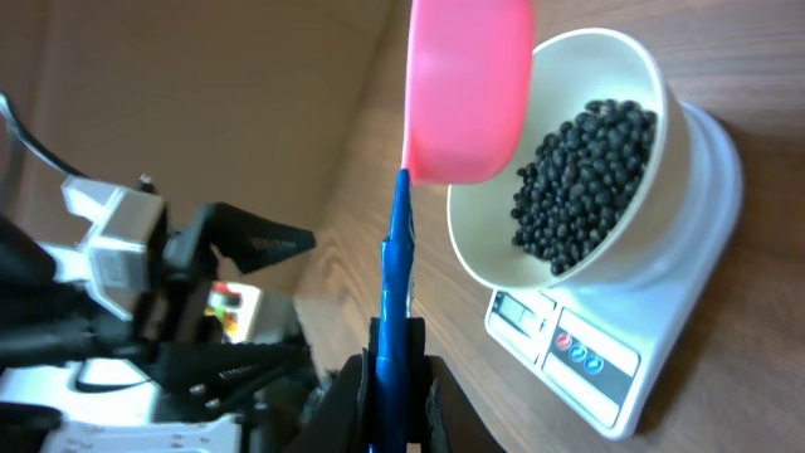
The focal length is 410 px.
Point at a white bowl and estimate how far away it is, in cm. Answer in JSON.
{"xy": [594, 64], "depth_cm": 26.5}
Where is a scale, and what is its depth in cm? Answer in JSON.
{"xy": [591, 334], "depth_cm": 27.9}
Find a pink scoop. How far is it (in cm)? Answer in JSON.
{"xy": [471, 38], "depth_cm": 12.3}
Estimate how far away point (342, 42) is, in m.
0.914
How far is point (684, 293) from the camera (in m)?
0.235
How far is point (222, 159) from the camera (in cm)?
89.5
